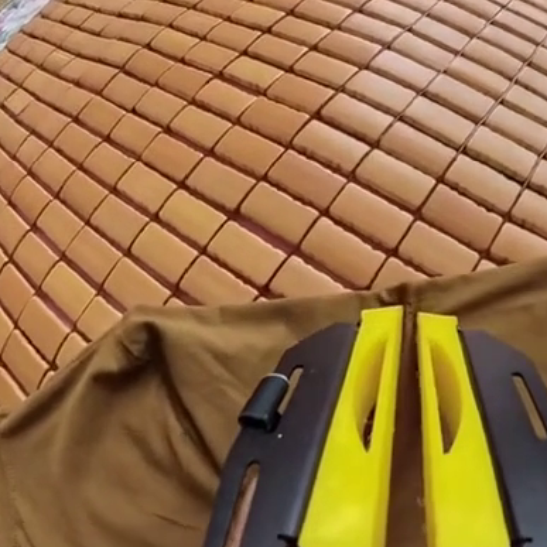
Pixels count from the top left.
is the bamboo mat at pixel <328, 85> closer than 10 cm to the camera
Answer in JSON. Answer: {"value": false}
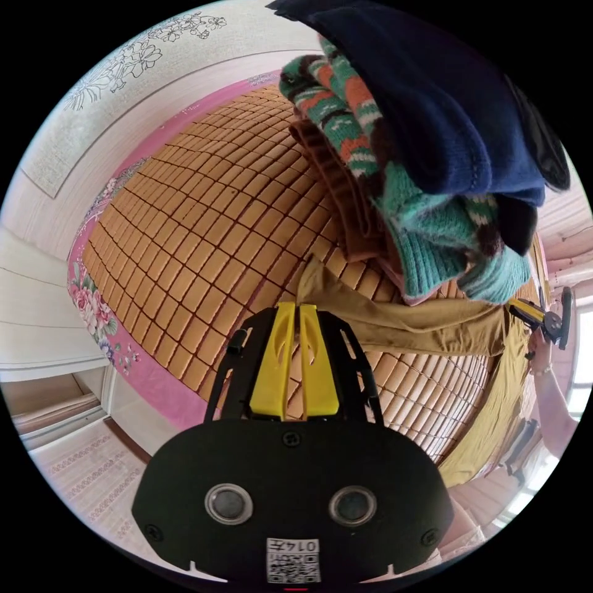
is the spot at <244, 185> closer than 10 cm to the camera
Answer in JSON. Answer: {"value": false}
